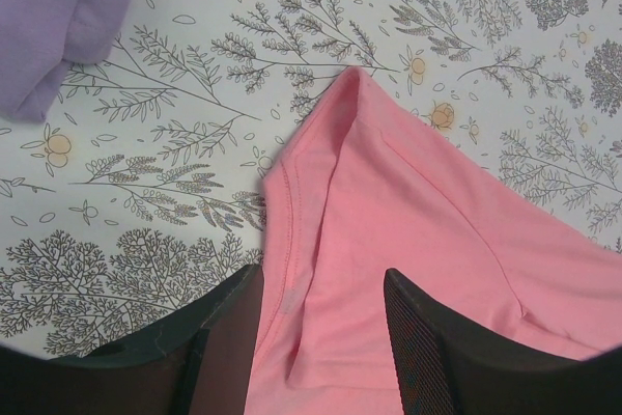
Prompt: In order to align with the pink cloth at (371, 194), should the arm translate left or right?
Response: right

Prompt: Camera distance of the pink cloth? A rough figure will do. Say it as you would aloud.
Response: twenty-six centimetres

